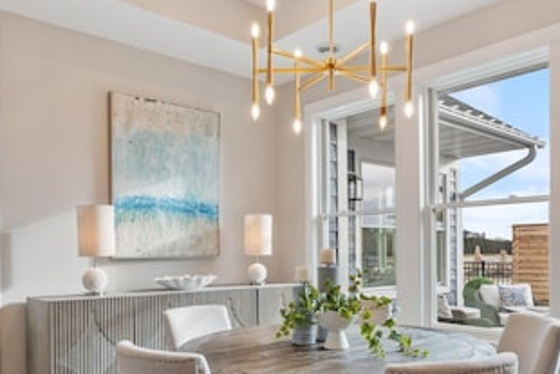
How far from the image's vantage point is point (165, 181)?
170 inches

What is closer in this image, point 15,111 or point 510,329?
point 510,329

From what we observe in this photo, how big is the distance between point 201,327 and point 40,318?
1085 millimetres

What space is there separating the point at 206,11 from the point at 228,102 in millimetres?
967

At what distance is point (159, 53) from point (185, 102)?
421 mm

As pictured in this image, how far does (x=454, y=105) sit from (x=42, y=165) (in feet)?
9.83

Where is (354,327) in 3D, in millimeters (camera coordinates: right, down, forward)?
(422, 793, 2801)

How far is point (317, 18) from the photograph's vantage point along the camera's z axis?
381 centimetres

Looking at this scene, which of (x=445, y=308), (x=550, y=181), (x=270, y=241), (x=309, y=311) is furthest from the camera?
(x=270, y=241)

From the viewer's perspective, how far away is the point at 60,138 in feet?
12.6

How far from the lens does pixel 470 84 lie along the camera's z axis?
380 cm

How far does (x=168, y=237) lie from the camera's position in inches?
168

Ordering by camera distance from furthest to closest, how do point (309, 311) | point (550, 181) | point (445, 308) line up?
point (445, 308) → point (550, 181) → point (309, 311)

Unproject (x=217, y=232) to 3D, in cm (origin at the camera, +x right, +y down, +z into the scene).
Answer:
(-54, 42, 458)

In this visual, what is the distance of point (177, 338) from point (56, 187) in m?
1.65

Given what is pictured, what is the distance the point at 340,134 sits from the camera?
15.8 feet

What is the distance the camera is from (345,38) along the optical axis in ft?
13.5

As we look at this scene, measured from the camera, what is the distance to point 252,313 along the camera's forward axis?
409cm

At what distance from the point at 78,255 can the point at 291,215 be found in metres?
1.97

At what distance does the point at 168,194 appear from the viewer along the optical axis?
431cm

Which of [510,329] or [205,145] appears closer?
[510,329]

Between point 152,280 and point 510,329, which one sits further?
point 152,280

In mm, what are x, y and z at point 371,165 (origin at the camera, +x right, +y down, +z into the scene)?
(810, -174, 4570)
